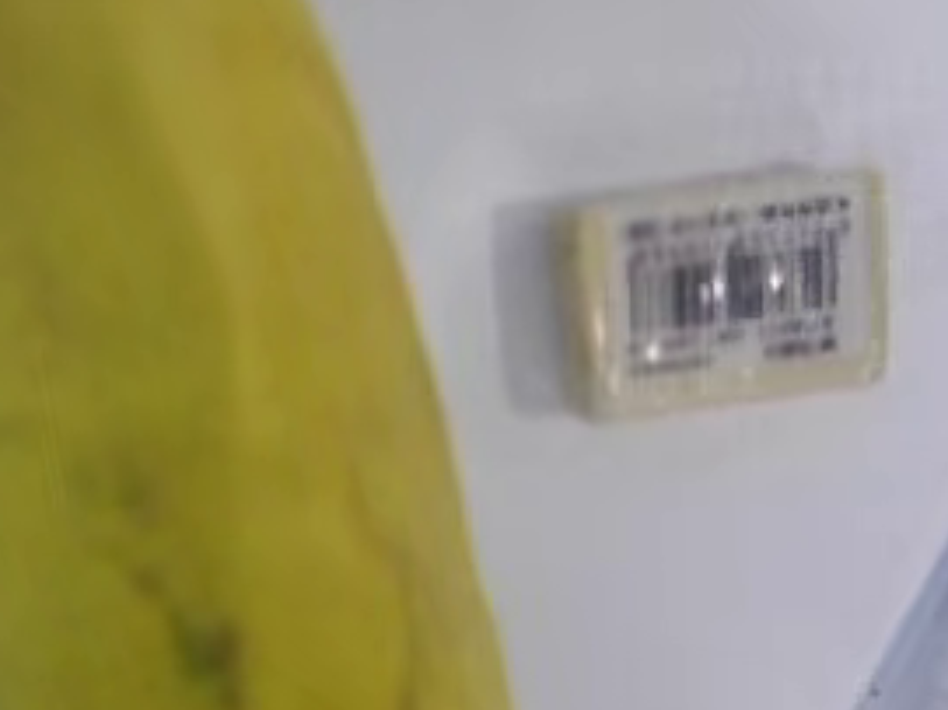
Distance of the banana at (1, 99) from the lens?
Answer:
approximately 8 centimeters
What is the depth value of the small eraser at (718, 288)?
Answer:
approximately 18 centimeters
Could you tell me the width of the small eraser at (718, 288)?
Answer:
approximately 3 centimeters
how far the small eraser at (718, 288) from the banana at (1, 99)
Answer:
approximately 12 centimeters
